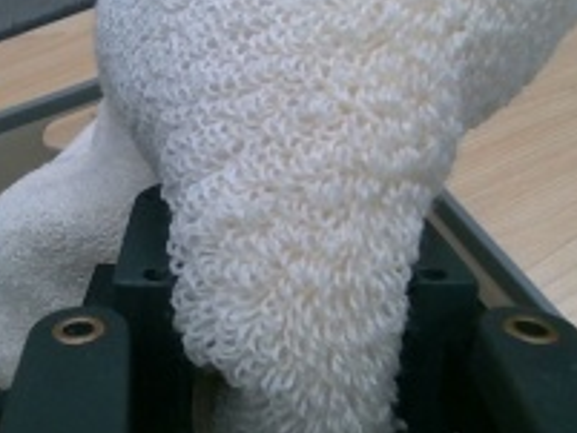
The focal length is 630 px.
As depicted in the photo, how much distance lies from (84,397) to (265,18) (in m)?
0.05

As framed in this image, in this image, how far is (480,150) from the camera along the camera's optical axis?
0.40 m

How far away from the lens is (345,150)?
0.08 metres

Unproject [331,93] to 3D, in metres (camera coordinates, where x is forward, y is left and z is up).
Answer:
(0.081, -0.005, 0.016)

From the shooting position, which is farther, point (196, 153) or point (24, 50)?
point (24, 50)

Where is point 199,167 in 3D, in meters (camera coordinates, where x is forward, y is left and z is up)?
(0.083, 0.012, 0.007)

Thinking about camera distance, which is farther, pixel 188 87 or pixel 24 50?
pixel 24 50

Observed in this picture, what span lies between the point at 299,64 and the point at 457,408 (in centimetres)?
4.8

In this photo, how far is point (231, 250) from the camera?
0.08 meters

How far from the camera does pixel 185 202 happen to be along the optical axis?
0.272 ft

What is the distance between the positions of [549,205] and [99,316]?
34.6 centimetres

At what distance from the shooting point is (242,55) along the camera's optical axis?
0.270ft

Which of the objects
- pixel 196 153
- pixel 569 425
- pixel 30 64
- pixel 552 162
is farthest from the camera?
pixel 30 64

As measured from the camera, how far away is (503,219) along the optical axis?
36.9 centimetres

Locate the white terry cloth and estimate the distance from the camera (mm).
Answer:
(311, 139), 81 mm

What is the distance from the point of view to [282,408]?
3.08 inches

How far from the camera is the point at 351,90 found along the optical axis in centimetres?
8.1
